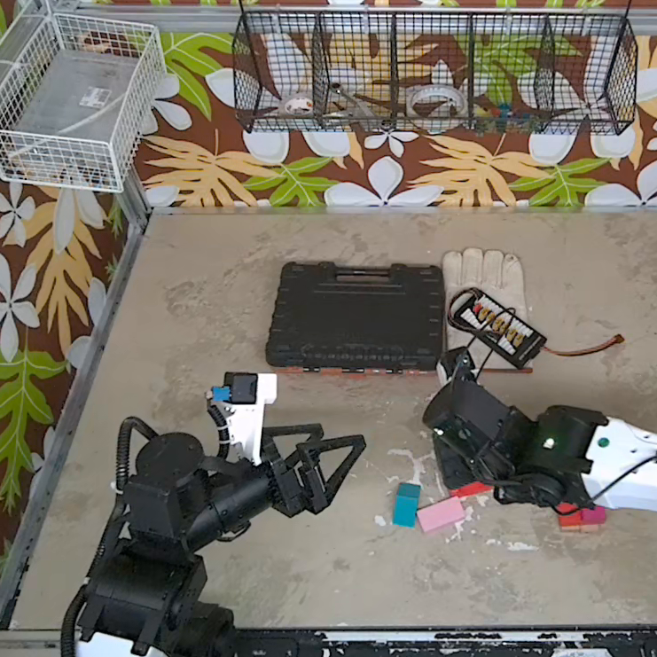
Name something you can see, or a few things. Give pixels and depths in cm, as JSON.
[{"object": "pink block", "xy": [445, 512], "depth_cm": 86.7}, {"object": "red black power cable", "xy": [619, 339], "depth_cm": 104.6}, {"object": "black red tool case", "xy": [323, 318], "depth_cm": 101.2}, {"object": "black wire basket", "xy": [397, 58], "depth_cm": 98.2}, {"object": "teal block", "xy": [404, 513], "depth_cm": 86.9}]
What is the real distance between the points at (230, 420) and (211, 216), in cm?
69.6
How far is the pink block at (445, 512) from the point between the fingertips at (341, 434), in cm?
23.9
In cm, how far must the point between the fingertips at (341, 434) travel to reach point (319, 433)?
4.8
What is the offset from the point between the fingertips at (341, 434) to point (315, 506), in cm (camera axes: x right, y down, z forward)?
-1.4, 4.6, -9.6
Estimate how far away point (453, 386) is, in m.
0.640
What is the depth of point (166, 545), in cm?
56.6
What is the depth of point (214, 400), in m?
0.640
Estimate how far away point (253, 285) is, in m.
1.121
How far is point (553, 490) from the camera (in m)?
0.559
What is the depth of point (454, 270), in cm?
112.7
